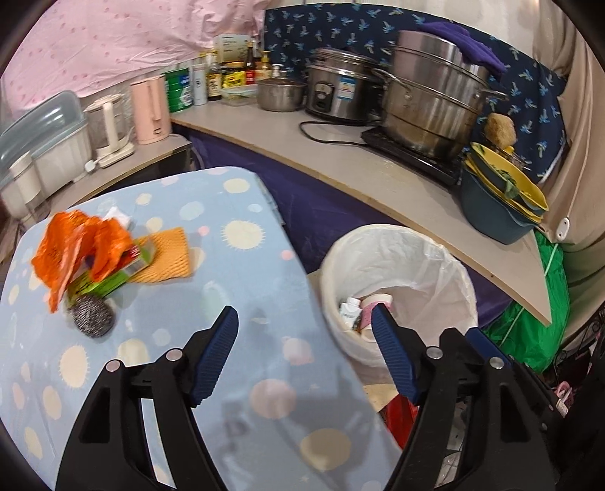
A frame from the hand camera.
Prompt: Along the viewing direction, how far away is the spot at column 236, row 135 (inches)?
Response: 21.7 inches

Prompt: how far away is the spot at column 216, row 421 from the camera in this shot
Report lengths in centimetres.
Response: 17.5 centimetres

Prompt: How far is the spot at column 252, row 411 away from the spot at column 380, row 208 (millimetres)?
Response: 376 millimetres

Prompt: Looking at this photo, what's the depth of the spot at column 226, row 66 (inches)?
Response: 32.3 inches

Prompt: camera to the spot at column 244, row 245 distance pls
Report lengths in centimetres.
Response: 34.0 centimetres

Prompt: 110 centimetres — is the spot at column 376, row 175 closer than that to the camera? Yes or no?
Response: yes

